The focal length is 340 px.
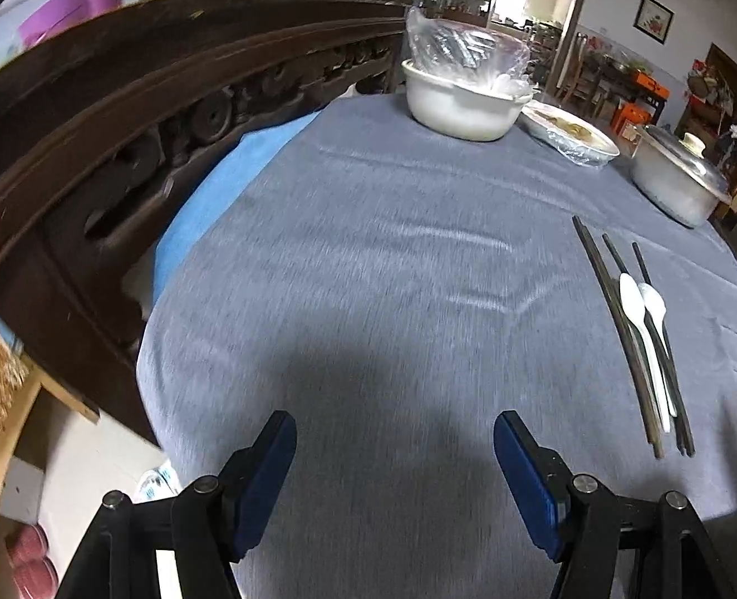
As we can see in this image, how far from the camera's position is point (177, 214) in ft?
0.903

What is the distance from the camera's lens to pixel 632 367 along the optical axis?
0.663ft

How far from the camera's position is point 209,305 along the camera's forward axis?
21.2cm

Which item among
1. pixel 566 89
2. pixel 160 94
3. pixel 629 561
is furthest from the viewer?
pixel 566 89

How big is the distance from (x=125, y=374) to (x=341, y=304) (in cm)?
24.0

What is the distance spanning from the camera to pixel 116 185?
0.211m

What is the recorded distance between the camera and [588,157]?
0.413 metres

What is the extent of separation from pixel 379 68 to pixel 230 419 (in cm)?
80.9

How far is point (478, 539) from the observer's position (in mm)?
134

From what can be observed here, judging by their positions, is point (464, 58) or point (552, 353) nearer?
point (552, 353)

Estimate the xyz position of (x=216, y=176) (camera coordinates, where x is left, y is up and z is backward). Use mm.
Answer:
(154, 126, -304)

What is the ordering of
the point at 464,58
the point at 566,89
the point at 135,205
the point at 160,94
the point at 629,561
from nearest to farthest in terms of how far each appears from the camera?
the point at 629,561 → the point at 160,94 → the point at 135,205 → the point at 464,58 → the point at 566,89

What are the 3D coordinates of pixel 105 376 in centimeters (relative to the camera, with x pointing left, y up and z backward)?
(24.7, -6.4, -24.3)

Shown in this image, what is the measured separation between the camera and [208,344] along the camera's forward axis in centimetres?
19.4

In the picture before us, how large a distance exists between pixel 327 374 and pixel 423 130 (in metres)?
0.359

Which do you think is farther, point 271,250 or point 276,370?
point 271,250

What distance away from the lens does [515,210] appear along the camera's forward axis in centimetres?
31.0

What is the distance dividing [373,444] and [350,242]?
0.493 ft

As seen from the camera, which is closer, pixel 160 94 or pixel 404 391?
pixel 404 391

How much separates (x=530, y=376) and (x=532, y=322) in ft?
0.145

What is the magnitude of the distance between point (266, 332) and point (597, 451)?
0.726 feet

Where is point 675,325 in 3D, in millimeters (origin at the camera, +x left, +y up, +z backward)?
(-300, -18, -234)

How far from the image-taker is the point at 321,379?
0.613ft
